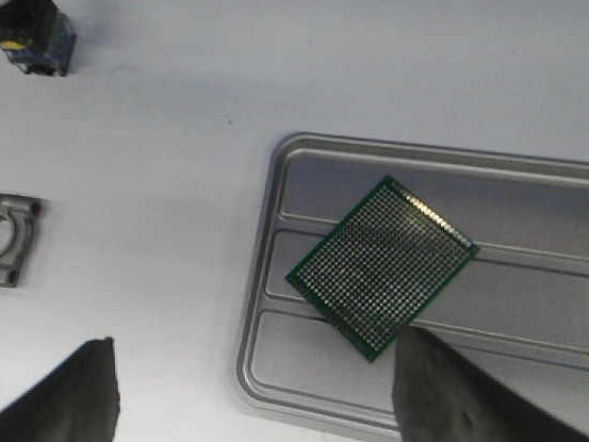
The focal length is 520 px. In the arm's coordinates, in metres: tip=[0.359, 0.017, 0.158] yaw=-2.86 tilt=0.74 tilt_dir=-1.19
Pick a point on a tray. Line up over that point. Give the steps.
Tray: at (514, 310)
Going straight down, the gripper lands at: (287, 406)
Offset right in the picture ≈ 0.112 m
Offset up in the picture ≈ 0.042 m
Picture right, in the arm's axes = (cos(yaw), sin(yaw)) = (cos(-2.86), sin(-2.86)) = (-0.961, -0.278)
Picture up, in the arm's axes = (-sin(yaw), cos(yaw)) = (0.278, -0.961)
Move = offset right * picture right + offset up * picture up = 0.112 * (-0.961, -0.278) + 0.042 * (0.278, -0.961) = (-0.096, -0.071) m
New position = tip + move = (0.359, 0.017) + (-0.096, -0.071) = (0.263, -0.054) m
Distance to move = sqrt((-0.096)^2 + (-0.071)^2) = 0.119 m
Lined up before moving (within 0.02 m)? 0.119 >= 0.02, so no
